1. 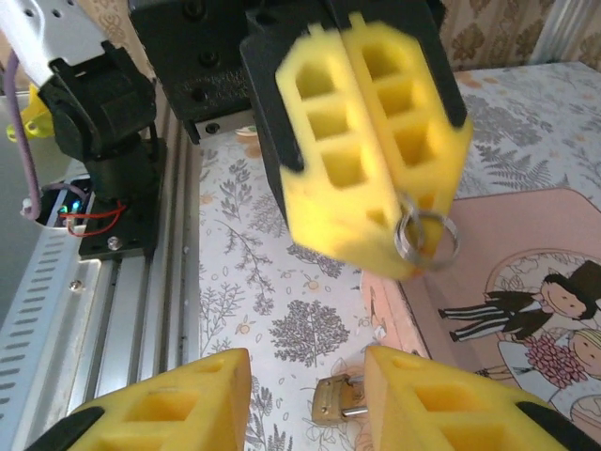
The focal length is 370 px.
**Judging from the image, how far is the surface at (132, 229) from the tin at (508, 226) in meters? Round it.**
0.34 m

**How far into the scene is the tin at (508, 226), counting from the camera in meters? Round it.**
0.26 m

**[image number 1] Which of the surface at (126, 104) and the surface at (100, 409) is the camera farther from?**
the surface at (126, 104)

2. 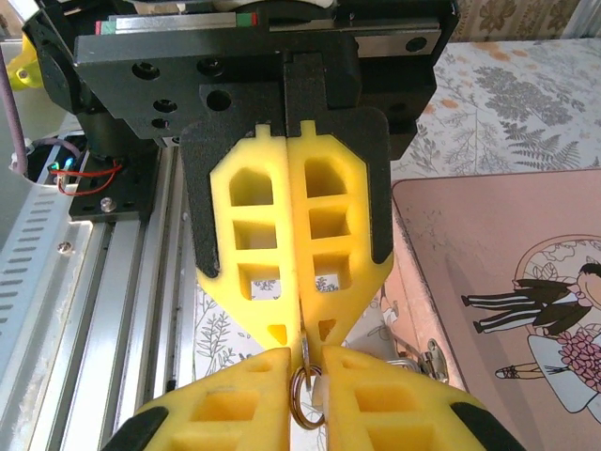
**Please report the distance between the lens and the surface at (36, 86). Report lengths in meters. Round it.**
0.42 m

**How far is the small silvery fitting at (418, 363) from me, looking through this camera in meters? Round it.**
0.20 m

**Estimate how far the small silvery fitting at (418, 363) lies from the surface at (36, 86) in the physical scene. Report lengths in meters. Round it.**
0.49 m

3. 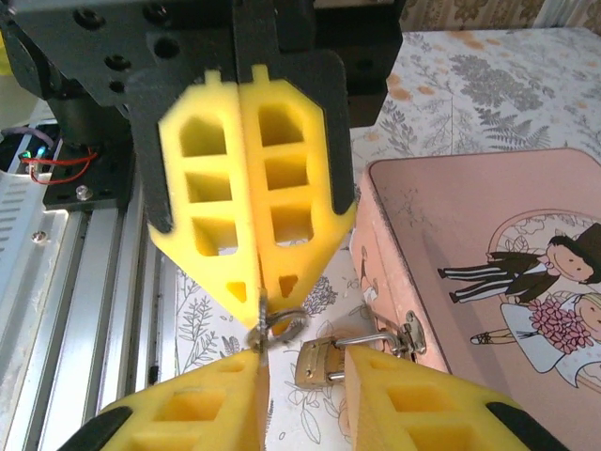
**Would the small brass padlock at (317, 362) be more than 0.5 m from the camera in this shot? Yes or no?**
no

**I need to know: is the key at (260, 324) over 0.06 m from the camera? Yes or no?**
yes

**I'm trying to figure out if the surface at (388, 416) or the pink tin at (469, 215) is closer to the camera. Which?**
the surface at (388, 416)

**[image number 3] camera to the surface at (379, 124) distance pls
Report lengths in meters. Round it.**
0.43 m

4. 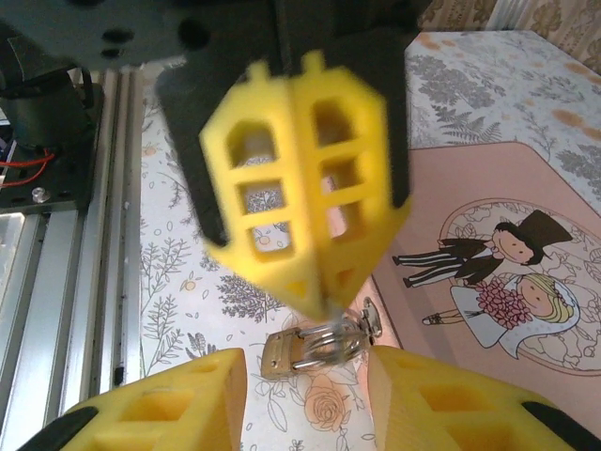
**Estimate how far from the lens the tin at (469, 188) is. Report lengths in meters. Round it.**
0.25 m

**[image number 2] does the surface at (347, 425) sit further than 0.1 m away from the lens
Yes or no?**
no

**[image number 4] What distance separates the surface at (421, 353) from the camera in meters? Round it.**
0.17 m

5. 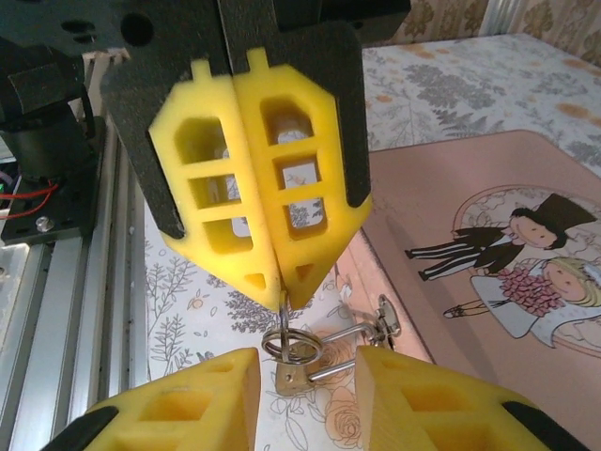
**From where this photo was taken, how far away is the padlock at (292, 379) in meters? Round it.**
0.21 m

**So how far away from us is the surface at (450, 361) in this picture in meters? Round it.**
0.15 m

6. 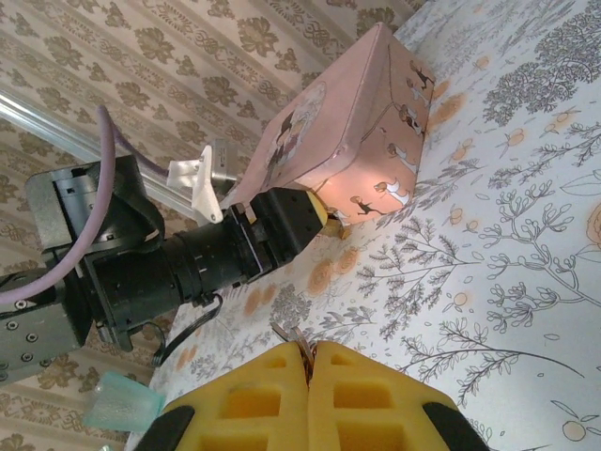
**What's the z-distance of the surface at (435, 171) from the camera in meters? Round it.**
0.32 m

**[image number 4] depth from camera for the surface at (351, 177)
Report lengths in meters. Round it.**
0.09 m

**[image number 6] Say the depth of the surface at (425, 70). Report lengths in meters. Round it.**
0.38 m

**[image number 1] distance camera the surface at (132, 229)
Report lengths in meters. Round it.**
0.37 m

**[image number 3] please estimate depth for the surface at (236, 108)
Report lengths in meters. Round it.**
0.09 m

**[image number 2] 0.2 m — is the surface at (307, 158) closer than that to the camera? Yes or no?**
yes

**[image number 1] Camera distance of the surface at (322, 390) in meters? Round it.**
0.25 m

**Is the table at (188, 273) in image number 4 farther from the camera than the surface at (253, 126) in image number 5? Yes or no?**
yes

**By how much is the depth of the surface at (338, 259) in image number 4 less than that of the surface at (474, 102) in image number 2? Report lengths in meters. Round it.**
0.39 m

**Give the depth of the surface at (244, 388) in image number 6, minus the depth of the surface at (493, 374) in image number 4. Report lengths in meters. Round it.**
-0.10 m

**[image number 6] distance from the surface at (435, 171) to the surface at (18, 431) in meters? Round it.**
0.79 m

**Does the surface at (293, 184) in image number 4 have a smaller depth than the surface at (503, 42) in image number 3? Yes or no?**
yes

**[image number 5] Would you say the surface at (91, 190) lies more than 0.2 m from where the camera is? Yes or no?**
yes

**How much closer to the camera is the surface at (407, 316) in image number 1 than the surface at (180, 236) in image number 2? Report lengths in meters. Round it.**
0.12 m

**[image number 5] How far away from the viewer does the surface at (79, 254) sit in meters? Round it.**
0.30 m

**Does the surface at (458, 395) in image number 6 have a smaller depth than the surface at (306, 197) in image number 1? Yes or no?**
no

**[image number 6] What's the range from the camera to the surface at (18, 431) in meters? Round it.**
0.62 m

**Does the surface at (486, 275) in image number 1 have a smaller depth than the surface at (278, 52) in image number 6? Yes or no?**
yes

